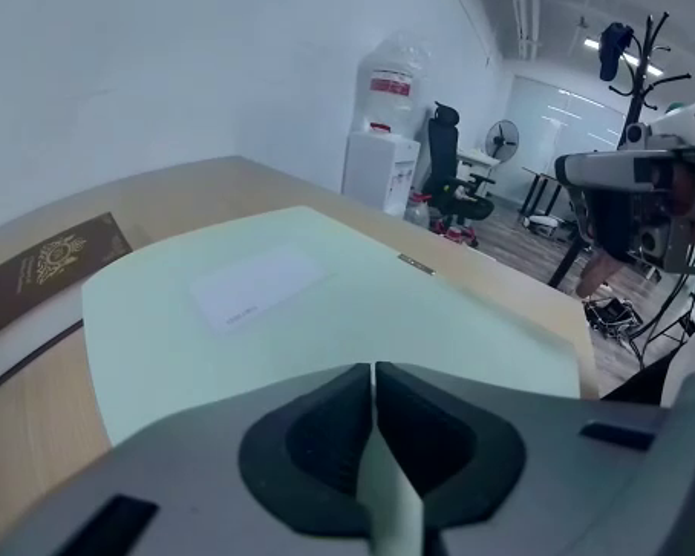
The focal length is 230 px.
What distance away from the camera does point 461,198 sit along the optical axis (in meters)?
1.58

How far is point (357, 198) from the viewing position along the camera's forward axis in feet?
3.96

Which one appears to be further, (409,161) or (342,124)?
(409,161)

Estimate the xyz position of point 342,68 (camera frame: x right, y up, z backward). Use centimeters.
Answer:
(-4.3, 91.8, -77.1)

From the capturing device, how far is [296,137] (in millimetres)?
835

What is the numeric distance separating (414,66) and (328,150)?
573 millimetres

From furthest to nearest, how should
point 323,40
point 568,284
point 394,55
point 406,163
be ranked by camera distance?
point 568,284, point 406,163, point 394,55, point 323,40

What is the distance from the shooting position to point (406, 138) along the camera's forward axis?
41.21 inches

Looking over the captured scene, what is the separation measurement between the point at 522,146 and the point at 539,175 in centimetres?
71.9

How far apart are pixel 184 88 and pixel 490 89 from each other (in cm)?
402.1

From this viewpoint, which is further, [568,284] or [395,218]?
[568,284]

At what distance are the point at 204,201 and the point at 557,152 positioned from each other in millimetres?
4749

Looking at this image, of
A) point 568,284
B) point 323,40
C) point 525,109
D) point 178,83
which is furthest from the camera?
point 525,109

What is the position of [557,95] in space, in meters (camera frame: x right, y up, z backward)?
(3.421, 2.868, -2.131)

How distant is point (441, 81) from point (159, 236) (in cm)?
216.8

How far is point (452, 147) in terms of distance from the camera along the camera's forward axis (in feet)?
5.28

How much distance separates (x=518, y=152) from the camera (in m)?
2.98

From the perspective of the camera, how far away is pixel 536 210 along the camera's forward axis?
3.06 m

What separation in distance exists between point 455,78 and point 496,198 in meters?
2.70

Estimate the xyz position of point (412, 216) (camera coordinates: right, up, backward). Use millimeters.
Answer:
(423, 395, -1422)

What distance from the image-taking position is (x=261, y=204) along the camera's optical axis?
1.353ft

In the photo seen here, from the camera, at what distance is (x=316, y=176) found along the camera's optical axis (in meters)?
1.04
